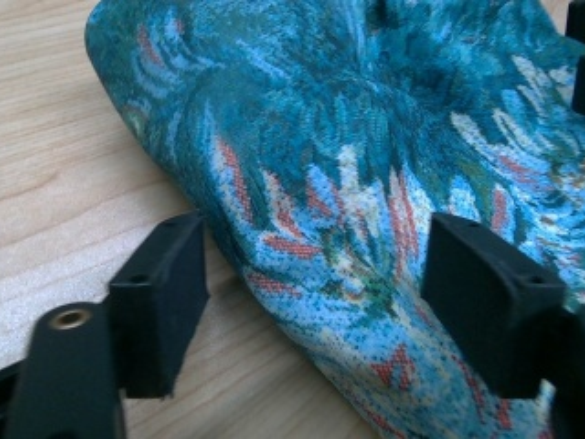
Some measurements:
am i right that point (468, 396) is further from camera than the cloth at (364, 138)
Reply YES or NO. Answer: NO
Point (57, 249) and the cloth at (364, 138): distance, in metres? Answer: About 0.09 metres
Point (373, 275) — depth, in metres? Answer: About 0.10 metres
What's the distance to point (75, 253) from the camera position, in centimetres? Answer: About 11 centimetres
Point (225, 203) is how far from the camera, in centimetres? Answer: About 9 centimetres
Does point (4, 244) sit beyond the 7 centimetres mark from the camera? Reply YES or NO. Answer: YES
